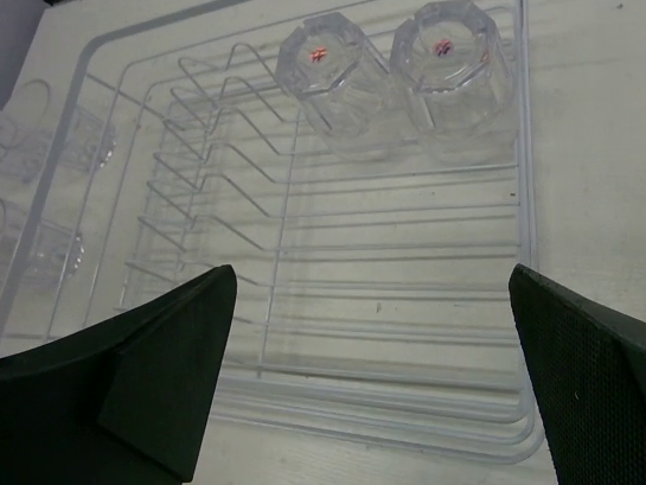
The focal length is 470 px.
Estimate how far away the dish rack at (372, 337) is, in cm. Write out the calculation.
Actual span ≈ 40.3 cm
Edges: (29, 208), (532, 189)
Span in the image = √((532 − 29)² + (208 − 189)²) = 503 px
Distance from the camera = focal length × actual span / span in the image = 470 × 40.3 / 503 = 37.7 cm
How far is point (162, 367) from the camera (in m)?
0.099
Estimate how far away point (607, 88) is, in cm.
34.0
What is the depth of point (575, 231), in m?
0.316
